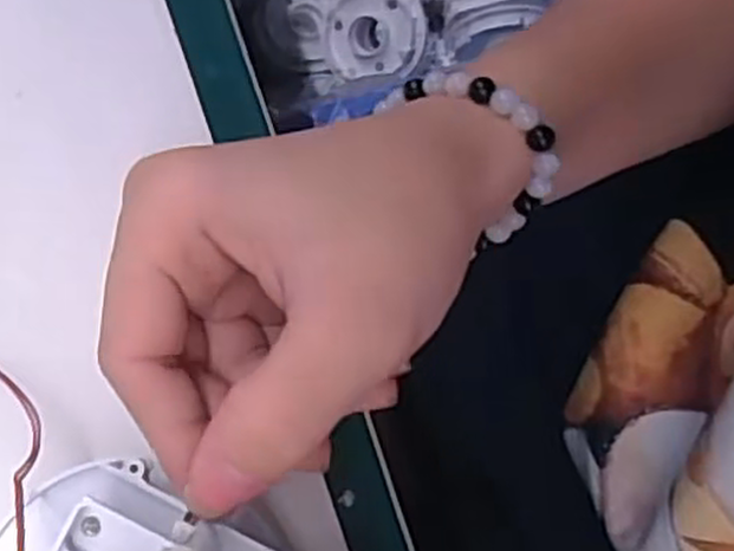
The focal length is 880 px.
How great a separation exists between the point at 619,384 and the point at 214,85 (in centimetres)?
19.3

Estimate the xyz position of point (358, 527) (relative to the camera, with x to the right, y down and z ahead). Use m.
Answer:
(-0.004, 0.063, 0.226)

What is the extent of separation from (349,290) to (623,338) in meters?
0.22

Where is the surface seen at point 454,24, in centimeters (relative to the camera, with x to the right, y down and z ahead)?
(5.3, -16.6, 59.8)

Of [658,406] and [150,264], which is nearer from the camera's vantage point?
[150,264]

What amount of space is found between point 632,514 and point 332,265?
20.7cm

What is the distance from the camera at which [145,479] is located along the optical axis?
181 millimetres

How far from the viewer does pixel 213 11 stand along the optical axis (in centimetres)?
25.2

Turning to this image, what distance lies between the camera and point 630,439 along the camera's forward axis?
1.123 ft

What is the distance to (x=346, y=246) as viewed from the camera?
16.6cm

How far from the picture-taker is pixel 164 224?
0.549 feet

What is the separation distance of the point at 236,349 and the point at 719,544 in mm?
174

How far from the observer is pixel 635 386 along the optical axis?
1.143 ft

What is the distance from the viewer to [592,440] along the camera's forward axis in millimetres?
350

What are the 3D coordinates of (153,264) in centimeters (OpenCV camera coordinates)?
(-4.3, -0.2, 16.8)

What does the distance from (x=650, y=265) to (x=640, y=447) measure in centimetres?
6.8

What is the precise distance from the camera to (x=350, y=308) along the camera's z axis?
6.46 inches

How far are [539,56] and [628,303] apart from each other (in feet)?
0.45

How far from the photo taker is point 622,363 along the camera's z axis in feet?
1.16
